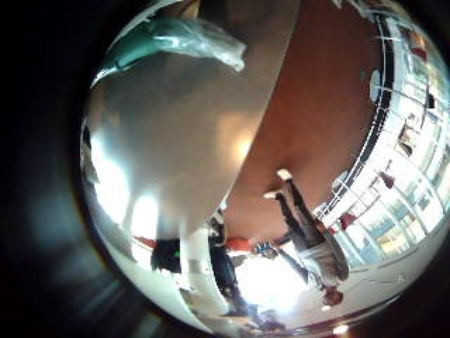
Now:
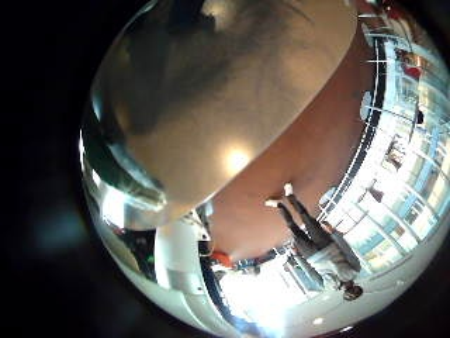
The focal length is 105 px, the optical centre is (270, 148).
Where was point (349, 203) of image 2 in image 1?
[361, 187]
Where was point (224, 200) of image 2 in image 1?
[237, 192]
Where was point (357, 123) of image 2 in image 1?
[368, 104]
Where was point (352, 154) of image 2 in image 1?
[363, 137]
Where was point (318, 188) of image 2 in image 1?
[329, 172]
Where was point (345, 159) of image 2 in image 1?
[356, 142]
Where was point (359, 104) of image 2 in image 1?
[368, 84]
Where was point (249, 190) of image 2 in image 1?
[259, 181]
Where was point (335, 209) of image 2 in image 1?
[347, 193]
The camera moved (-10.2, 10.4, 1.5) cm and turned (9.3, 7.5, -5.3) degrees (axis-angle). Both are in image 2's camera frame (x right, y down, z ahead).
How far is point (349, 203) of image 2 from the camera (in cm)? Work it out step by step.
Match in image 1: (361, 187)
Lens distortion: too large to triangulate
Depth ~ 211.0 cm
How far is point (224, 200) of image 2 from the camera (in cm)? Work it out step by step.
Match in image 1: (237, 192)
Lens distortion: too large to triangulate
Depth ~ 108.0 cm
